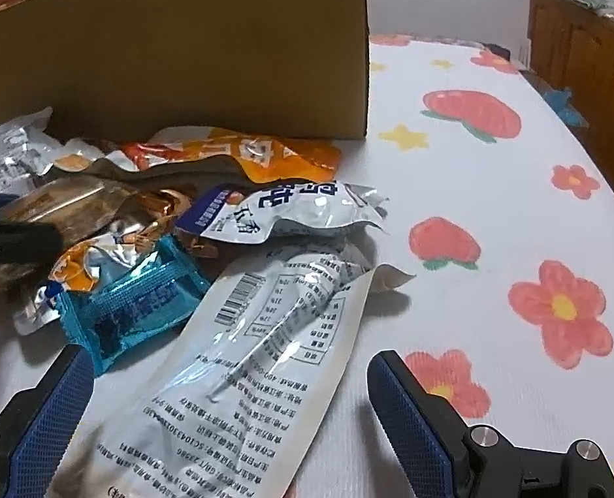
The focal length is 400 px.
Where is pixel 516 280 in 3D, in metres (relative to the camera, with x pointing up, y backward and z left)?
(-0.014, -0.162, -0.095)

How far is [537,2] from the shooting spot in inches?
59.68

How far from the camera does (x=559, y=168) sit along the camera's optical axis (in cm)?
22.0

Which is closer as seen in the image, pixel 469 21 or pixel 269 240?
pixel 269 240

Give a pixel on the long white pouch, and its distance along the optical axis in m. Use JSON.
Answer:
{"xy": [215, 436], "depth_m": 0.106}

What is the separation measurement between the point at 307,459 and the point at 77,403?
0.236 feet

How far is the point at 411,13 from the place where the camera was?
178.6cm

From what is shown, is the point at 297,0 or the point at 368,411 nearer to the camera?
the point at 368,411

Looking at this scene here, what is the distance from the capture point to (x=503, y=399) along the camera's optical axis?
0.126 m

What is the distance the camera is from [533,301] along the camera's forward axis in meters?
0.154

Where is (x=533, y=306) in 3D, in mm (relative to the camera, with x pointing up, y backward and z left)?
(-24, -152, -98)

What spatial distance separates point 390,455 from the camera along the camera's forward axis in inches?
4.54

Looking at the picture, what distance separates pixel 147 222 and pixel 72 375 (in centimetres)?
10.0

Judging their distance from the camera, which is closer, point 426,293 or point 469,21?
point 426,293

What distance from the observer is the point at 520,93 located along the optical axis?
29.7 centimetres

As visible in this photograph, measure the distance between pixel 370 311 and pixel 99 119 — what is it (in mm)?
208

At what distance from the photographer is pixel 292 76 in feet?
0.690

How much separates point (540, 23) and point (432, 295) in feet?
7.042
